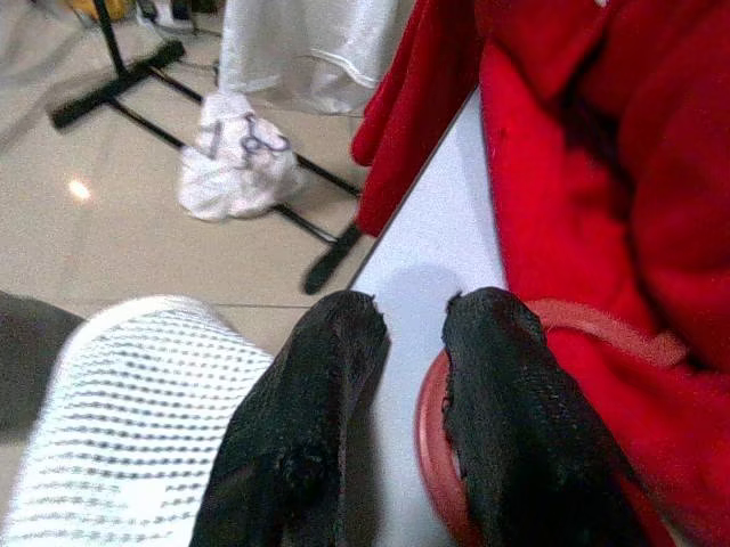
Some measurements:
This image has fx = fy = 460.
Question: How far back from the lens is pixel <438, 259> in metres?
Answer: ~0.120m.

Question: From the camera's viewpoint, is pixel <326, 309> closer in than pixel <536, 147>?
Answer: Yes.

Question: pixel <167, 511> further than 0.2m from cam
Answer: No.

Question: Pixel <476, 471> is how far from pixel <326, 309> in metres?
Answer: ~0.039m.

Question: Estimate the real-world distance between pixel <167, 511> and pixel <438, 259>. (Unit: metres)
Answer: ~0.081m.

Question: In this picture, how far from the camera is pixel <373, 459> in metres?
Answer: ~0.095m.

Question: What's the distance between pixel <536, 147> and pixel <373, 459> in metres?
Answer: ~0.093m.

